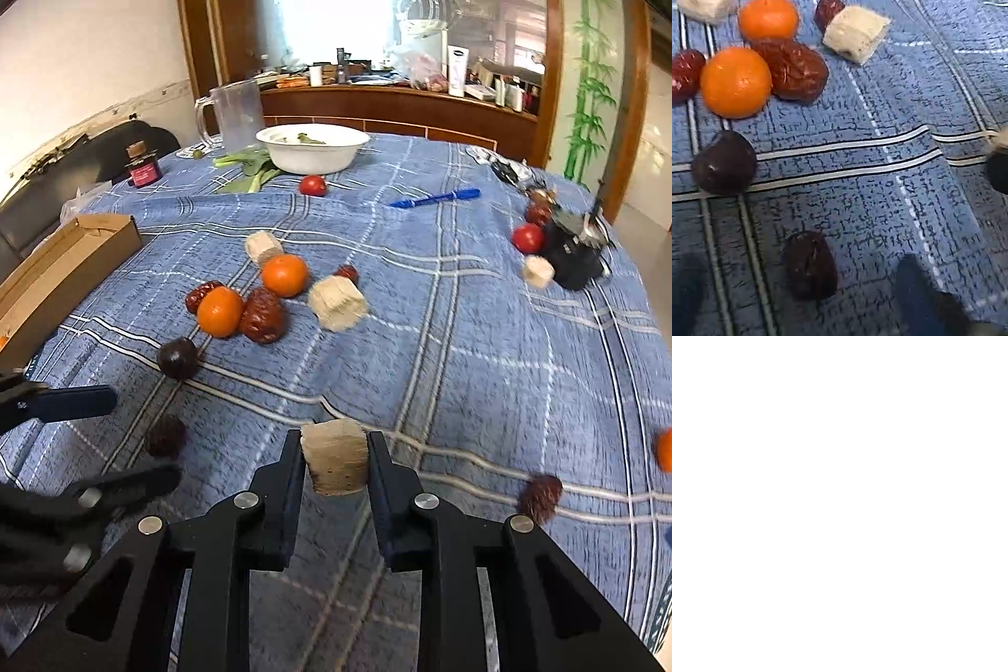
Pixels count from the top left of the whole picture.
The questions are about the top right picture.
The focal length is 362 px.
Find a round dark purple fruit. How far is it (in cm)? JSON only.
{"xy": [724, 163], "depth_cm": 13.8}
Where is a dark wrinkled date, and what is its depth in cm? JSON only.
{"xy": [809, 265], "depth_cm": 12.4}
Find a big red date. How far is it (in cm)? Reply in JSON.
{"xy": [796, 69], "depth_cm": 16.2}
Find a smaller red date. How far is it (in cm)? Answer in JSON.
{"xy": [680, 76], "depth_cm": 15.9}
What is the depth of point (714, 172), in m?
0.14
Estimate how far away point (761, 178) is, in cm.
15.5
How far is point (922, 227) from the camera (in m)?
0.15
